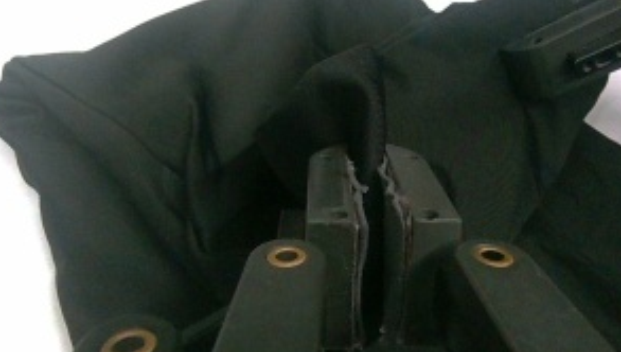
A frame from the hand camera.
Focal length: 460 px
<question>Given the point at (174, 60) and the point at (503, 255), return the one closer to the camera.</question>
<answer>point at (503, 255)</answer>
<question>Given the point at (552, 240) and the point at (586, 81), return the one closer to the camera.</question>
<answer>point at (586, 81)</answer>
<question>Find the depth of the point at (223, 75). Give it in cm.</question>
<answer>17.8</answer>
